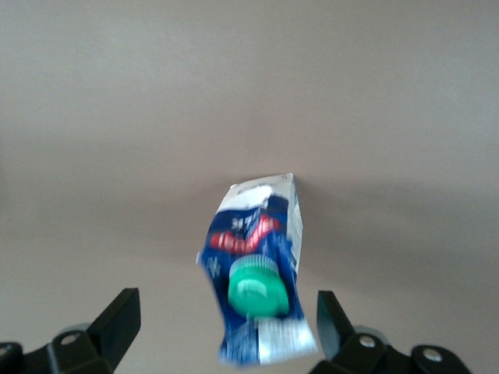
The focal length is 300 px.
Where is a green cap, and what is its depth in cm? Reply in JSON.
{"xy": [257, 288], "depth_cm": 16.4}
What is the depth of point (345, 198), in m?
0.347
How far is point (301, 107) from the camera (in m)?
0.328
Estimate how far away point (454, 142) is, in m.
0.319
